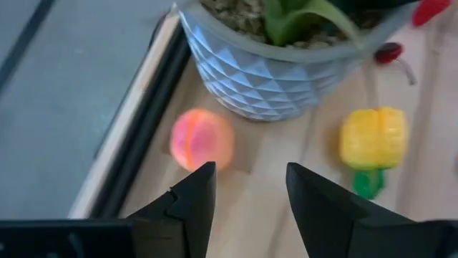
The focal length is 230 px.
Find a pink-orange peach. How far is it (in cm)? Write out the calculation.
Pixel: (202, 138)
Opposite edges: (169, 140), (234, 140)
Apparent size = 234 - 169 = 65 px
Real size ≈ 5.4 cm
Depth = focal length * real size / apparent size = 230 * 5.4 / 65 = 19.1 cm
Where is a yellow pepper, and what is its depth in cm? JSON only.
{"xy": [373, 137], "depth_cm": 18.0}
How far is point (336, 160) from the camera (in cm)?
21.7
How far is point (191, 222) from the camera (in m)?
0.064
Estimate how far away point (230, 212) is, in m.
0.207
